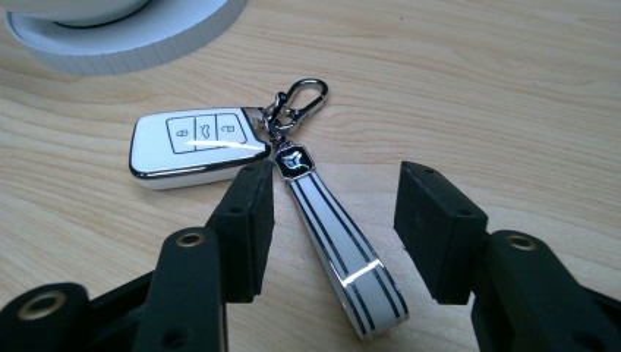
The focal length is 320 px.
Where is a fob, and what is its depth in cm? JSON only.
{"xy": [195, 145], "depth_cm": 14.7}
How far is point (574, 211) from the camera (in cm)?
14.2
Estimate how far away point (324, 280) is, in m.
0.130
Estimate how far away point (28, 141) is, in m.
0.175
